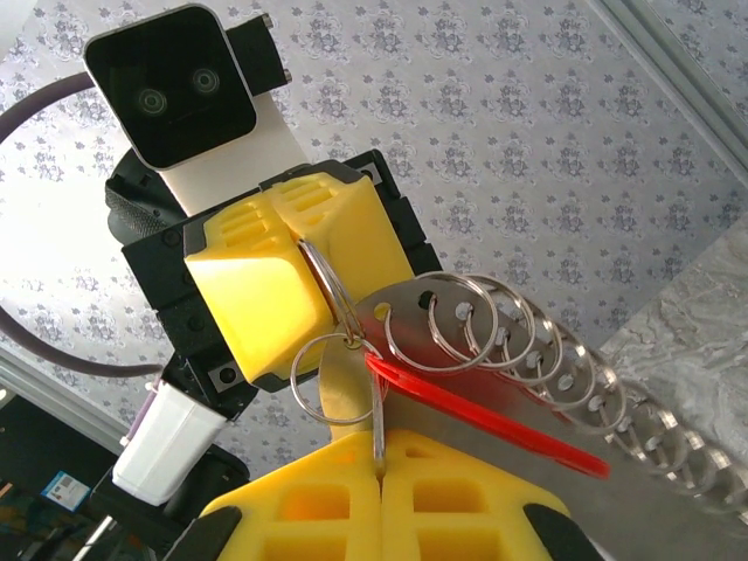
In order to be centred horizontally, the metal strip at pixel (527, 392) would have to be shifted to the left.
To bring the red key at pixel (491, 418) to the horizontal middle of the image, push it to the left.
